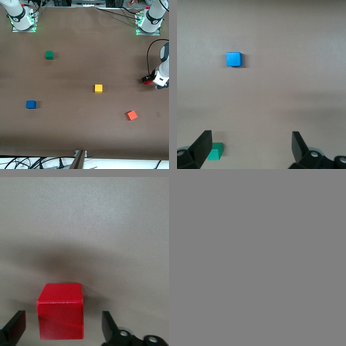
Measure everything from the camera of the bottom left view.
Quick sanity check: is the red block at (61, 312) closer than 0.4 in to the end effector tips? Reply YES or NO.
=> NO
